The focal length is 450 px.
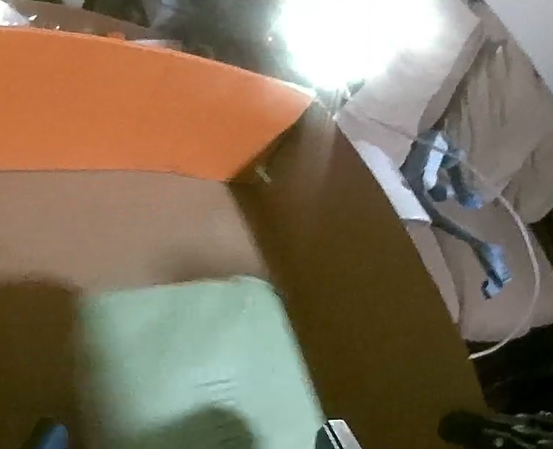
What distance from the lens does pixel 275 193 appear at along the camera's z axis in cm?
33.2

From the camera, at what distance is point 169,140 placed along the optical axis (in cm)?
27.5

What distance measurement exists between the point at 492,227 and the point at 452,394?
138.8 centimetres

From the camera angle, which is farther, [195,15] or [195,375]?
[195,15]

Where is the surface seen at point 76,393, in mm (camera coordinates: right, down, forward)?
(-89, 74, 178)

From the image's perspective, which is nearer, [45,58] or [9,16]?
[45,58]

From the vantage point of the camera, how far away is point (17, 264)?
19.7 cm

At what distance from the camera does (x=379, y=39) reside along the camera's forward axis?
0.87 meters

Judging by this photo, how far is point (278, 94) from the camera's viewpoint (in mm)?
287

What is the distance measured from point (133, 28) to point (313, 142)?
20.38 inches

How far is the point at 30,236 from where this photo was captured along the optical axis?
21.0 centimetres

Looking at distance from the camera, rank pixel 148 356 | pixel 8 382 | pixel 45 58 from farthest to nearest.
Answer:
pixel 45 58
pixel 8 382
pixel 148 356

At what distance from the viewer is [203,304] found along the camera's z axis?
0.14m

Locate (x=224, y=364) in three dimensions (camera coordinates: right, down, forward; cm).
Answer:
(-1.5, 4.1, 12.9)

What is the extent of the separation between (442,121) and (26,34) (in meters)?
1.27

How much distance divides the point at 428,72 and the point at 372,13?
9.82 inches

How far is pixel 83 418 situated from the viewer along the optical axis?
0.566 feet

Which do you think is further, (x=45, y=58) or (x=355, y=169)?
(x=355, y=169)

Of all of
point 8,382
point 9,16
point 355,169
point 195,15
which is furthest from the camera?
point 195,15

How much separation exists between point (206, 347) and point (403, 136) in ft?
3.35

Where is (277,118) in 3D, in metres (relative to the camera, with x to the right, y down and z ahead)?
(0.002, -0.073, 0.305)

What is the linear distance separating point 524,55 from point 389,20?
0.71m

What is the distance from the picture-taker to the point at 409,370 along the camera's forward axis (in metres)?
0.26
